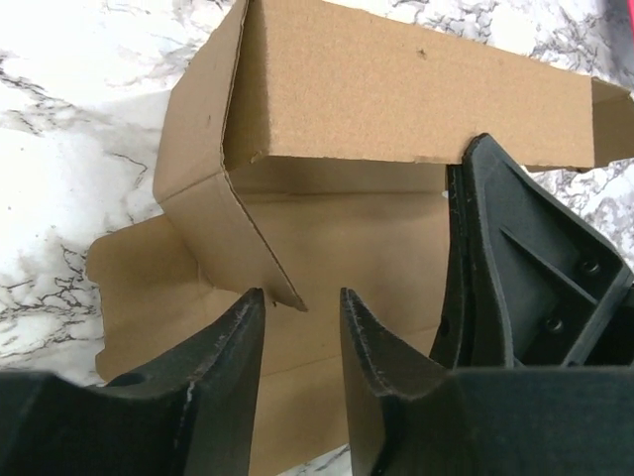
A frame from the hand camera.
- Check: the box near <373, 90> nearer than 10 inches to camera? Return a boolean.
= true
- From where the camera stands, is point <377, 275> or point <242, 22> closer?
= point <242, 22>
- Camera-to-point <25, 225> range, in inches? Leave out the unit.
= 6.5
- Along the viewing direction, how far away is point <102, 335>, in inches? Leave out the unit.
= 7.0
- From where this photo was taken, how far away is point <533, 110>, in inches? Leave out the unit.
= 7.1
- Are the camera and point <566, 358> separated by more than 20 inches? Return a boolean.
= false
